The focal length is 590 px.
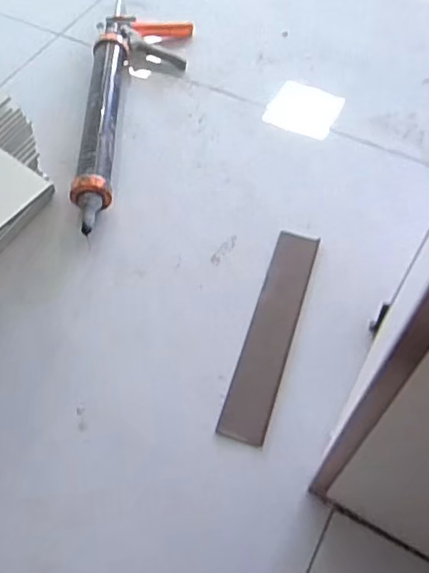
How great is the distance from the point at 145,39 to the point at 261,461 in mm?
841

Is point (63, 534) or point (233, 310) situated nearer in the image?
point (63, 534)

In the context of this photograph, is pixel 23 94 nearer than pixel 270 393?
No

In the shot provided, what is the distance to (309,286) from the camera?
823 millimetres

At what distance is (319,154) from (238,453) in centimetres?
51.7

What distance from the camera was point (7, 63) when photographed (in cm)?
107.0

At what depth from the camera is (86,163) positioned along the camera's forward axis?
889 mm

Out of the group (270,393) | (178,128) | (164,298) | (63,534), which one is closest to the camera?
(63,534)

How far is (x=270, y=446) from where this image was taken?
700 mm

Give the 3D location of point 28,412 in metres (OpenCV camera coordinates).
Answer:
(-0.228, 0.154, 0.721)

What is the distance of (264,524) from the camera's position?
65.7cm

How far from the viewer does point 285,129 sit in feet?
3.25

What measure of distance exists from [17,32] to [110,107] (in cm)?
35.1

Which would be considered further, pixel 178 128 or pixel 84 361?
pixel 178 128

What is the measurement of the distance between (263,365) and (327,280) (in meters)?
0.16

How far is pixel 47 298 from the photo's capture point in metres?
0.81

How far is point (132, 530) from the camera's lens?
2.120ft

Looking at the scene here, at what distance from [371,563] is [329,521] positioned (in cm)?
5.7

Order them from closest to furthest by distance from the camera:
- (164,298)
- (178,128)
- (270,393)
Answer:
(270,393) < (164,298) < (178,128)

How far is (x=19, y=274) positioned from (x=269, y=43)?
70.4 centimetres

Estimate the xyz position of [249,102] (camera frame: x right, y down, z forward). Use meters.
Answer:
(0.062, -0.329, 1.036)

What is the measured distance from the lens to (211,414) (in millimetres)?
719

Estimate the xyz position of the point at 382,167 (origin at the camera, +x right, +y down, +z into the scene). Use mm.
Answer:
(269, -192, 940)
